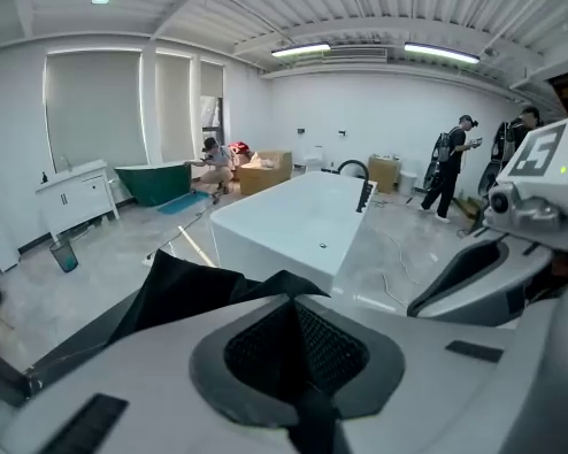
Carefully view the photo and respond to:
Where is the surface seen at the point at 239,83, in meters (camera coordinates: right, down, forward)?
(-1.156, -3.601, 3.489)

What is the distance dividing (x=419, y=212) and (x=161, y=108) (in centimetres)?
499.9

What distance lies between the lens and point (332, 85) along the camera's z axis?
343.3 centimetres

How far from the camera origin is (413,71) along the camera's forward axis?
2.188m

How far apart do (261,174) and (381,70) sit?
135.24 inches

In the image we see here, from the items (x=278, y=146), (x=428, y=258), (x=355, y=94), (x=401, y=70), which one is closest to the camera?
(x=428, y=258)

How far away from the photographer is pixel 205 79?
2.863 m

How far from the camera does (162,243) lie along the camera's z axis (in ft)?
5.362

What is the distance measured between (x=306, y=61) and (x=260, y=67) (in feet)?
3.934

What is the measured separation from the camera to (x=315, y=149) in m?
4.327

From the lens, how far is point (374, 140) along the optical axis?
358.1 centimetres

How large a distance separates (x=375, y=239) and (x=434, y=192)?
1636mm

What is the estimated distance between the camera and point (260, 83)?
12.965 feet

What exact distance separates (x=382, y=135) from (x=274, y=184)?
9.716ft

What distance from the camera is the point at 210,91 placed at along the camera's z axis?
10.219 ft

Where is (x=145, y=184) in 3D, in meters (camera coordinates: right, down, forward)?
(-2.058, -0.593, 2.144)

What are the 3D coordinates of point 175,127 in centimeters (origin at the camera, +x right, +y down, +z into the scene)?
(-218.7, -194.8, 281.6)

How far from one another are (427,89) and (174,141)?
18.169ft

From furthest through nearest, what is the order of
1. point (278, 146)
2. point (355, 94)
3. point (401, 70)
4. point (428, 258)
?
point (278, 146)
point (355, 94)
point (401, 70)
point (428, 258)

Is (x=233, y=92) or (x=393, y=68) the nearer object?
(x=393, y=68)

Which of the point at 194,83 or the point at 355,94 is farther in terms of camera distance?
the point at 355,94

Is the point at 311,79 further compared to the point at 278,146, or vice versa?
the point at 278,146

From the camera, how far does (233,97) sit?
354.4 centimetres
